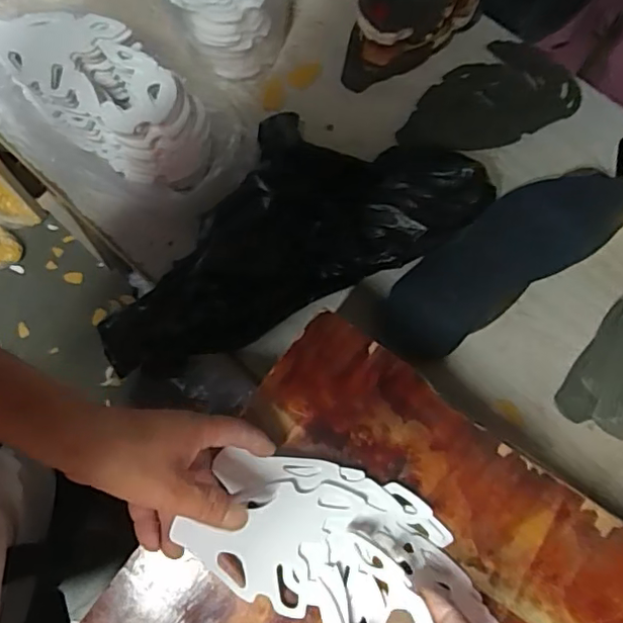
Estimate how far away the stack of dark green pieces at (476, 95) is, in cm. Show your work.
Edges: (397, 142), (563, 65)
True span ≈ 23.2 cm
Apparent span = √((563 − 397)² + (142 − 65)²) = 183 px
Focal length ≈ 570 px
Depth = focal length × true span ÷ apparent span = 570 × 23.2 ÷ 183 = 72.3 cm
